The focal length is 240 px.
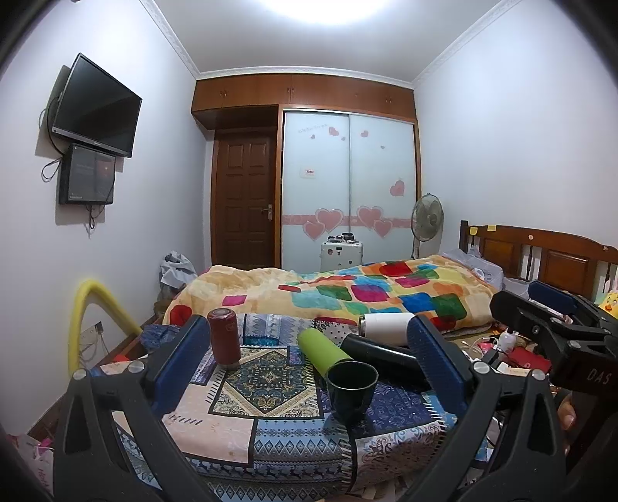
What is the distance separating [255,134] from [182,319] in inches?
104.77

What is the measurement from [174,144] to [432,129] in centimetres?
257.3

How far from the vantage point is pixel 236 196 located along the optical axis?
2.85m

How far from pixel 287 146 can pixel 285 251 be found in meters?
1.08

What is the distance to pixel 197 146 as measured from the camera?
2435 millimetres

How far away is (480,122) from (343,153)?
140.2 cm

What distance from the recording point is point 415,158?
7.672ft

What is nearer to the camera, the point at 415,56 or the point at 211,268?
the point at 211,268

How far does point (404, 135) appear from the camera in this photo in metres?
2.30

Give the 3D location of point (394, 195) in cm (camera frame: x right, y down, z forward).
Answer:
(89.3, -56.7, 237.7)

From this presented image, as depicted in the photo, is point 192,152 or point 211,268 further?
point 192,152

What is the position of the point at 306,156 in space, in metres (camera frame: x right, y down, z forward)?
(-0.041, -0.934, 2.292)

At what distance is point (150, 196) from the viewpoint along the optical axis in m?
1.54

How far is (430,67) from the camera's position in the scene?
5.532ft

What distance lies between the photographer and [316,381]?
1.329ft

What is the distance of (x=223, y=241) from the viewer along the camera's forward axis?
9.573ft

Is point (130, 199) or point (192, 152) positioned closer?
point (130, 199)
